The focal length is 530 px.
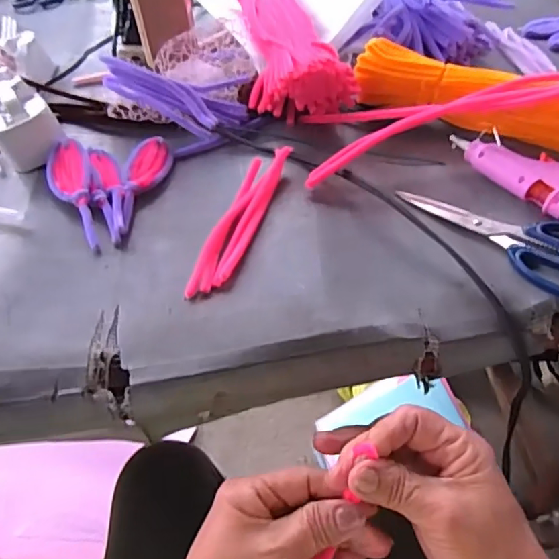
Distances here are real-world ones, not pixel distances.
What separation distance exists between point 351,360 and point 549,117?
298mm

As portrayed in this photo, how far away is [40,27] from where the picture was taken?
0.753 meters

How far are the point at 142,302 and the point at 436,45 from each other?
0.451 metres

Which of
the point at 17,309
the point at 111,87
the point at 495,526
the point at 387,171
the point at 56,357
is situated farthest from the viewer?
the point at 111,87

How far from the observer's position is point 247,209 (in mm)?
426

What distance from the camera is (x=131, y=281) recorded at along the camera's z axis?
401mm

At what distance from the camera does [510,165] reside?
17.08 inches

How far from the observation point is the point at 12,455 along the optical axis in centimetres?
114.6

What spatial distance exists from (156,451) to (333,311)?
366mm

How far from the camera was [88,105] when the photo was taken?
1.852 feet

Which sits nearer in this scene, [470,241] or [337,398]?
[470,241]

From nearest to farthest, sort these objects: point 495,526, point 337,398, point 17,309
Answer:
point 495,526 → point 17,309 → point 337,398

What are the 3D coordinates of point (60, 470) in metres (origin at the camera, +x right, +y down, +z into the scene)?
(-0.459, 0.404, 1.155)

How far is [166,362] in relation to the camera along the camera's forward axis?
0.346m

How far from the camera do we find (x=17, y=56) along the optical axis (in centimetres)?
59.7

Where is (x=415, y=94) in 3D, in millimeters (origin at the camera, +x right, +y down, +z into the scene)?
(130, -176, 502)

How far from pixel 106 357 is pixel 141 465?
0.316m

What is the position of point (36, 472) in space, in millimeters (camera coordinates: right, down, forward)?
(-503, 403, 1143)

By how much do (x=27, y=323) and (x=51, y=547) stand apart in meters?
0.912

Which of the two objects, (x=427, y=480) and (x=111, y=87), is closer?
(x=427, y=480)

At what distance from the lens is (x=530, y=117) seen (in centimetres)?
46.9

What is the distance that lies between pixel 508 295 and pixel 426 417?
0.123m
